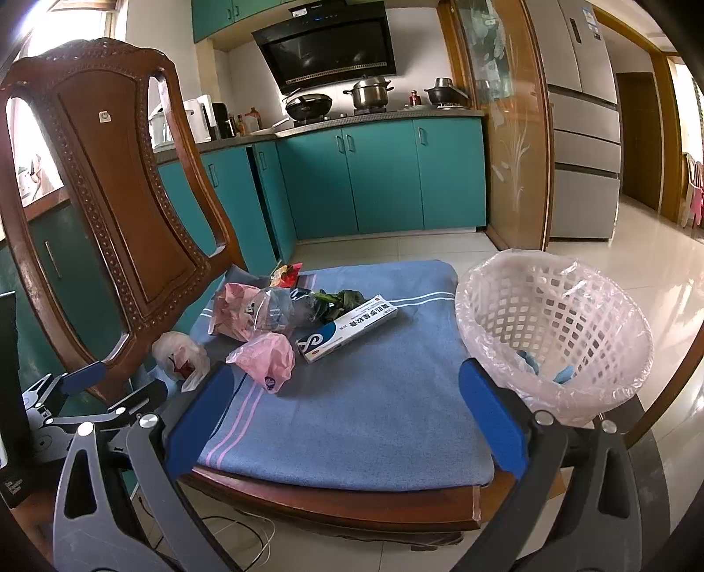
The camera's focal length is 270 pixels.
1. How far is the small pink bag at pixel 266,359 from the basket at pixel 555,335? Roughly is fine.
About 45 centimetres
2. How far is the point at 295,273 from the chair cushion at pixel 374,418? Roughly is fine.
About 31 centimetres
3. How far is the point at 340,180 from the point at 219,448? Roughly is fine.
About 157 centimetres
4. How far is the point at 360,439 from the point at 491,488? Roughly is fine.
About 13 centimetres
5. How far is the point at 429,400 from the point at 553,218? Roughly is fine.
About 166 centimetres
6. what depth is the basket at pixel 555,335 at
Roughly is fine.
About 36 centimetres
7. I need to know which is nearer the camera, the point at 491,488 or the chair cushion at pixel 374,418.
The point at 491,488
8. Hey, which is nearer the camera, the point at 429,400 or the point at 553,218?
The point at 429,400
